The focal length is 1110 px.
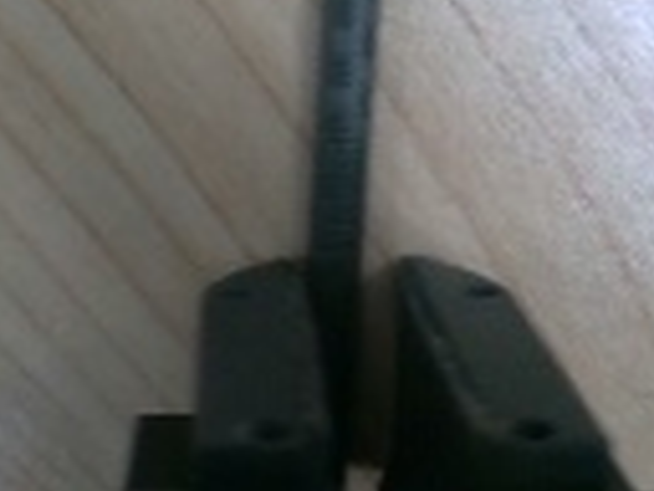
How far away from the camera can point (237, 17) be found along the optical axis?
0.099 m

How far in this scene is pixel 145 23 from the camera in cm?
9.9

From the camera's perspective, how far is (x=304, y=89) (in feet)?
0.331

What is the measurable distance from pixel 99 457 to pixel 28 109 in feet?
0.116

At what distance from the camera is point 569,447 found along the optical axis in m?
0.071

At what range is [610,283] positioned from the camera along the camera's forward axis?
0.353ft

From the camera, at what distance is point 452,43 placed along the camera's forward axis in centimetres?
10.1

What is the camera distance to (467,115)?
0.336 feet

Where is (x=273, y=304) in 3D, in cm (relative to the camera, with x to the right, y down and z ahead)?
(-0.4, 0.5, 8.5)

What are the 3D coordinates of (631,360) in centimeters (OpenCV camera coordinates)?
(2.9, 1.1, 11.0)

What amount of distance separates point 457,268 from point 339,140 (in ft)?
0.053

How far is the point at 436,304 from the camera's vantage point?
0.085 metres

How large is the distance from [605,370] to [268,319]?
4.3 centimetres

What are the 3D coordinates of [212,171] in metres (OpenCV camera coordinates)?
(-0.011, -0.007, 0.103)

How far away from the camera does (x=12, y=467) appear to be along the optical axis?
0.110m
